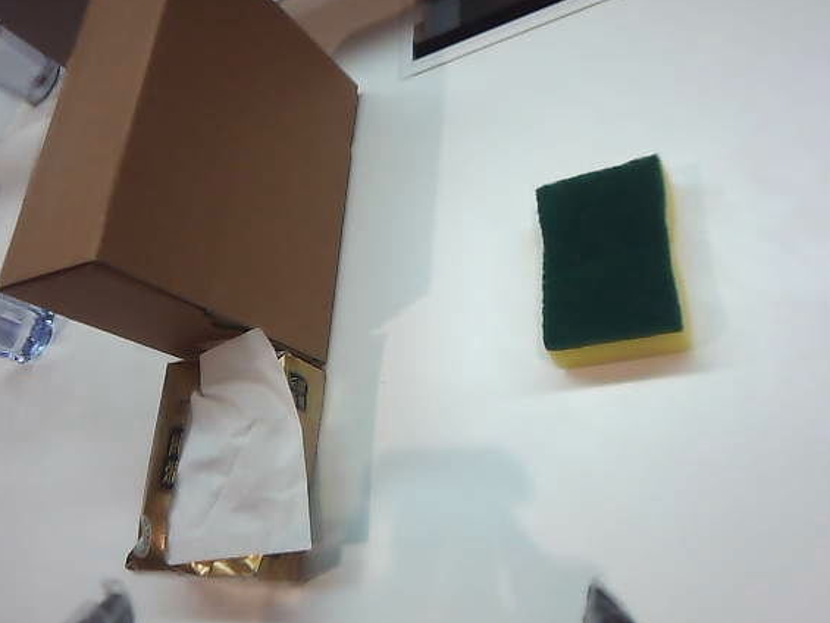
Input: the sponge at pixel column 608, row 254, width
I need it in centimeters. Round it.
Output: 7 cm.
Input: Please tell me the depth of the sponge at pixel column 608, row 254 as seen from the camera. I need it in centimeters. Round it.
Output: 35 cm.
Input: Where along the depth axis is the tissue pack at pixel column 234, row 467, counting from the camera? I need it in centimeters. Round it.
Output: 39 cm.
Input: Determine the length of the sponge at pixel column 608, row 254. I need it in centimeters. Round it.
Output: 11 cm.
